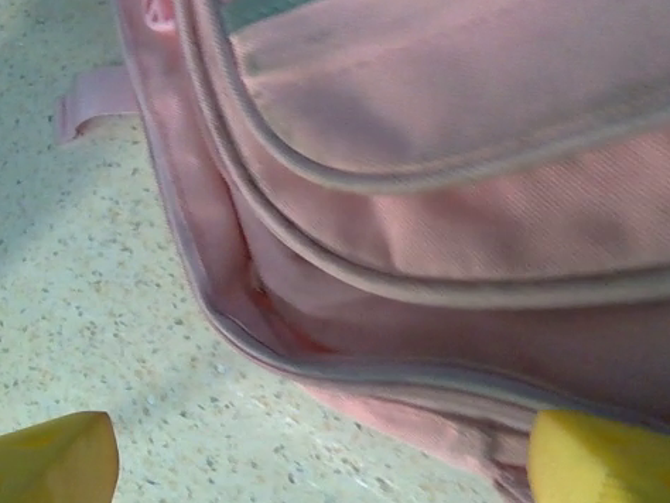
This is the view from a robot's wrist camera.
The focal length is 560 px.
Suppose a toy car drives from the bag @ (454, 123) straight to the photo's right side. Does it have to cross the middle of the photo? no
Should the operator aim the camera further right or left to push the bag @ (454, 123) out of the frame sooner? left
